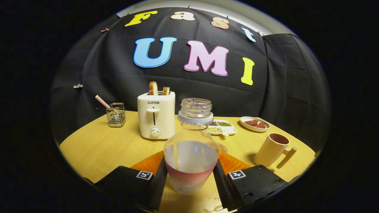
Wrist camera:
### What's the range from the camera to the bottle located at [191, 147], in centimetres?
Looks like 8 centimetres.

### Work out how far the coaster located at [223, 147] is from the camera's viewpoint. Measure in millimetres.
Estimated at 283 millimetres.

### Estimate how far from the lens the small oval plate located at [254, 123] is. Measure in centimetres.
49 centimetres, roughly.

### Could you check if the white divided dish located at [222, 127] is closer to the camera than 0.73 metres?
Yes.

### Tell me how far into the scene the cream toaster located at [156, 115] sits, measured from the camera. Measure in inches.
It's about 10 inches away.

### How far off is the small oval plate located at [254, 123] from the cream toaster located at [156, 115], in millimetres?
530 millimetres

